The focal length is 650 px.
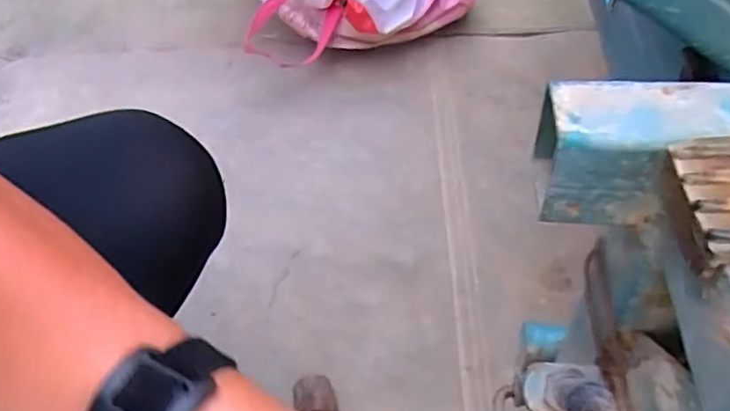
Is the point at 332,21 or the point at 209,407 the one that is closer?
the point at 209,407

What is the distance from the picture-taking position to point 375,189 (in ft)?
2.627

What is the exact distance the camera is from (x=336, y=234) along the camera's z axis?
74.9 centimetres

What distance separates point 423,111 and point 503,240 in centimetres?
21.6

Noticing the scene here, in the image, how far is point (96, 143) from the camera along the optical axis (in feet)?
1.374

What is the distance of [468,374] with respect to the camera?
65.5 cm

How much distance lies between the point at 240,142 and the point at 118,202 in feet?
1.451

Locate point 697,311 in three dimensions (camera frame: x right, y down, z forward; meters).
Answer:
(0.089, 0.028, 0.187)

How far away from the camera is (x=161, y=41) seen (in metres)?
1.096

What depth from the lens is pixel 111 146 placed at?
1.380ft

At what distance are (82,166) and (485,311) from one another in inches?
17.46

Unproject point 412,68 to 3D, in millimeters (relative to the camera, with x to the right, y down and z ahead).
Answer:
(64, -197, 917)

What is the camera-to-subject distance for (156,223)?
430 mm

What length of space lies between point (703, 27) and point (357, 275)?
20.15 inches

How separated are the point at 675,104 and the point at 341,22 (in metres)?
0.734

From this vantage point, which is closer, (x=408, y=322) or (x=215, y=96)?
(x=408, y=322)

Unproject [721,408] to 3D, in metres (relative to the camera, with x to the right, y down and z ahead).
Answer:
(0.087, 0.049, 0.172)

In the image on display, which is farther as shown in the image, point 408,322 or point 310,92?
point 310,92

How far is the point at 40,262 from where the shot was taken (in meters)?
0.255

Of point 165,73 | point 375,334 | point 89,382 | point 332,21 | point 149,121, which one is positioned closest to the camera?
point 89,382

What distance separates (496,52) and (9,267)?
83.3 cm

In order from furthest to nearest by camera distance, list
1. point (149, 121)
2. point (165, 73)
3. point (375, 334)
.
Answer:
point (165, 73) → point (375, 334) → point (149, 121)

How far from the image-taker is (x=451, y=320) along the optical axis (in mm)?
684
